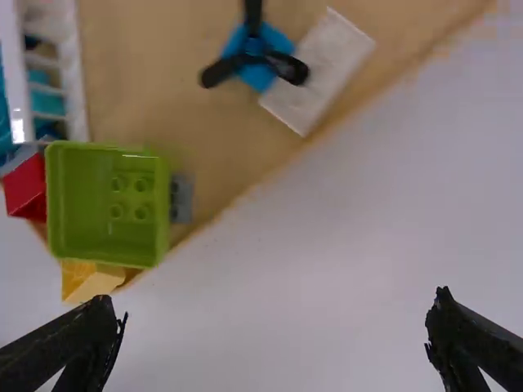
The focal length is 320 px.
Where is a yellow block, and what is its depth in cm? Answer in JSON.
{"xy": [94, 280], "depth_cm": 18.7}
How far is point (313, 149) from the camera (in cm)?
19.7
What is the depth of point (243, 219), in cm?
20.8
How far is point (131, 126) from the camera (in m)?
0.208
